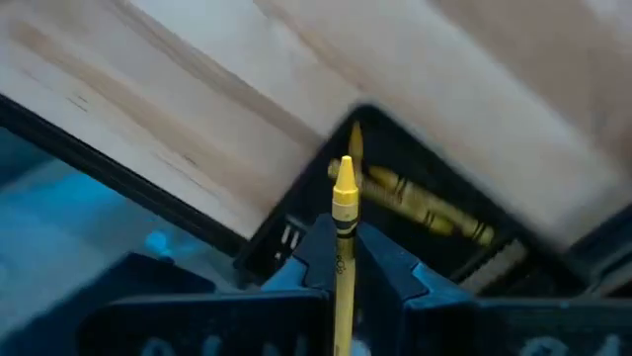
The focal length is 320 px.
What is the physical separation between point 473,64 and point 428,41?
2.8cm

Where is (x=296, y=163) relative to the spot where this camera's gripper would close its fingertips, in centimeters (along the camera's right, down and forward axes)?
(-2.6, -2.8, 9.4)

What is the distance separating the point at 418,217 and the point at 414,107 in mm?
71

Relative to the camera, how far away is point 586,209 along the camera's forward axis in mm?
203

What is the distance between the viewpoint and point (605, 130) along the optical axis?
18.0cm

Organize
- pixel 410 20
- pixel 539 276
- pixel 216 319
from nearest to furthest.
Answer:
pixel 216 319 → pixel 410 20 → pixel 539 276

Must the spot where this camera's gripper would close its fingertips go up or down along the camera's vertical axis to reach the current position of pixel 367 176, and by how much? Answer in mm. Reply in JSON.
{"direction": "up", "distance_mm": 20}

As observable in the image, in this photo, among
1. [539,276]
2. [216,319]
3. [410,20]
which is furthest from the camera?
[539,276]

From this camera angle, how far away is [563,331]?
0.122ft

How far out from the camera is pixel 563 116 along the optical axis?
0.178 meters

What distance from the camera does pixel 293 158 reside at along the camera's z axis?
20.2cm

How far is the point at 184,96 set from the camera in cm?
18.9

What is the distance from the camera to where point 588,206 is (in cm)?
20.2

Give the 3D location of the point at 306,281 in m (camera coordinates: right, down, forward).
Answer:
(-0.003, 0.021, 0.065)

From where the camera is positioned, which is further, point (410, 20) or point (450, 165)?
point (450, 165)

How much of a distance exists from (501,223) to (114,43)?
0.255 metres

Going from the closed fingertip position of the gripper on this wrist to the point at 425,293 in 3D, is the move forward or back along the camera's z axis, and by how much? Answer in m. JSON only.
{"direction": "back", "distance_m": 0.048}

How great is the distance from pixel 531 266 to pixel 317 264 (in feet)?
0.597

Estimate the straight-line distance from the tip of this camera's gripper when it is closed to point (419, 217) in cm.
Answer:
11.1

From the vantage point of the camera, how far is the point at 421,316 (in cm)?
5.3

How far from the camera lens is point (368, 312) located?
0.083 m

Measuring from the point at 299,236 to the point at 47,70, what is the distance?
0.592ft

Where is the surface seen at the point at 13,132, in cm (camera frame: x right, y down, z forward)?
(-19.8, -3.0, 20.4)

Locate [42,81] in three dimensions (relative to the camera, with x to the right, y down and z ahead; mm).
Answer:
(-167, -58, 190)

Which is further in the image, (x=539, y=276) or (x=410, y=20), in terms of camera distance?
(x=539, y=276)

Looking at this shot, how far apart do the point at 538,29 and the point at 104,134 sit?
0.843 feet

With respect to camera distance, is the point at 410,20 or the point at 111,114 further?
the point at 111,114
